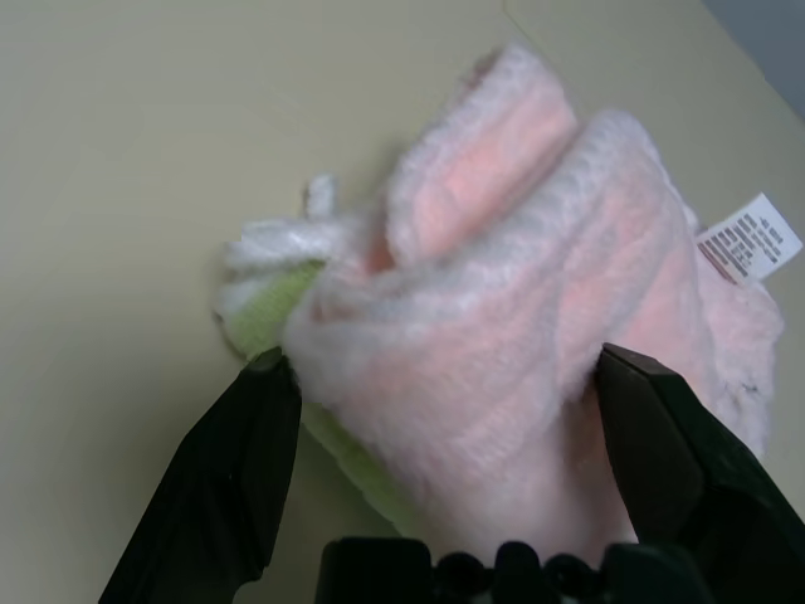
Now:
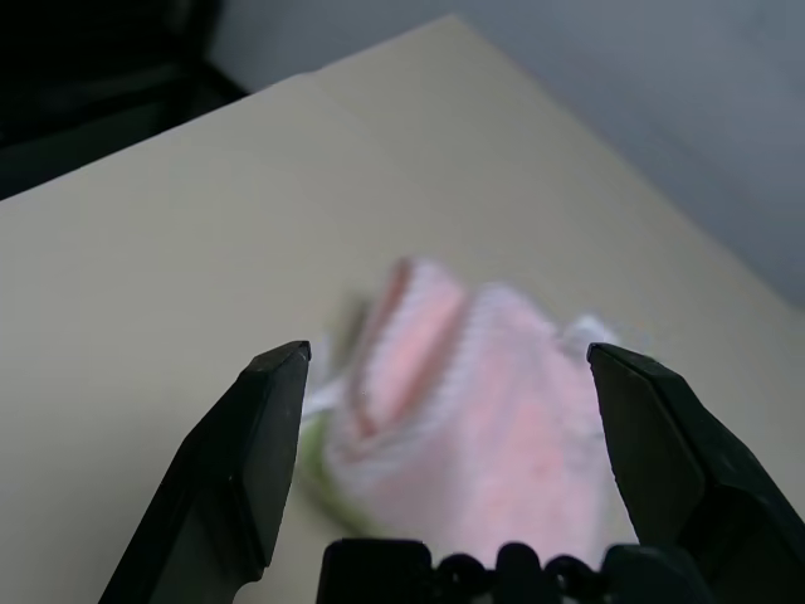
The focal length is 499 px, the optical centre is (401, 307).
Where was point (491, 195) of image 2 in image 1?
[593, 83]
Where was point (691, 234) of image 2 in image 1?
out of view
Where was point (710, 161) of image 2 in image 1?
out of view
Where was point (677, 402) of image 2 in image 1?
on the gripper
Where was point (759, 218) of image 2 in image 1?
out of view
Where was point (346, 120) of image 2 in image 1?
out of view
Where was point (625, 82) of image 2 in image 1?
out of view
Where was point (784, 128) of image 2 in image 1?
out of view
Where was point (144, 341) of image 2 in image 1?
[42, 129]
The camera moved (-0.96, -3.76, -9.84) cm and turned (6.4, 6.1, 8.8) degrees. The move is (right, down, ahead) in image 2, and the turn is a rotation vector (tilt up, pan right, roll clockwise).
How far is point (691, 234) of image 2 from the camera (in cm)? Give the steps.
In image 1: out of view, so can't triangulate
Depth ≈ 91.3 cm
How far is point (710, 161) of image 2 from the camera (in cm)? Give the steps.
In image 1: out of view, so can't triangulate
Depth ≈ 92.6 cm
